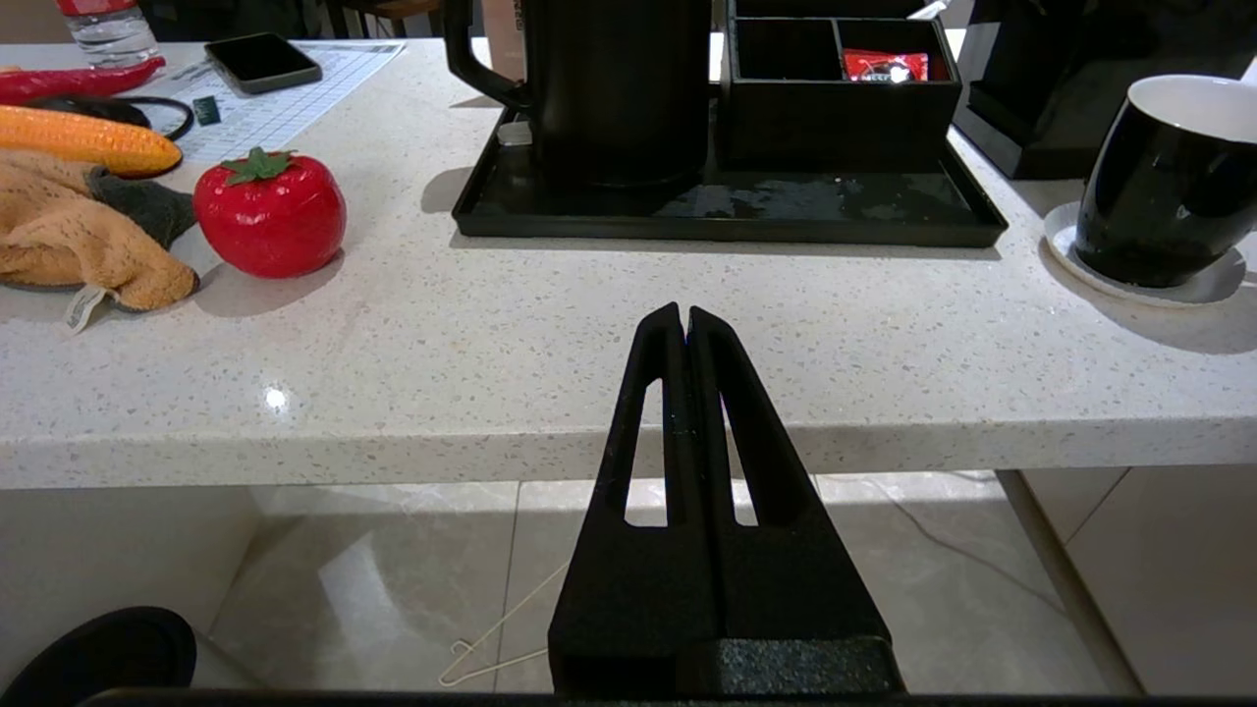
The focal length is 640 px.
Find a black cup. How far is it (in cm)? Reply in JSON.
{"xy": [1168, 188], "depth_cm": 33.1}
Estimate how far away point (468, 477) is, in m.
0.326
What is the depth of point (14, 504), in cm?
76.0
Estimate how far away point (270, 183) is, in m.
0.361
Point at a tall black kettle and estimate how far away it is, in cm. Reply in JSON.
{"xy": [618, 88], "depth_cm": 42.3}
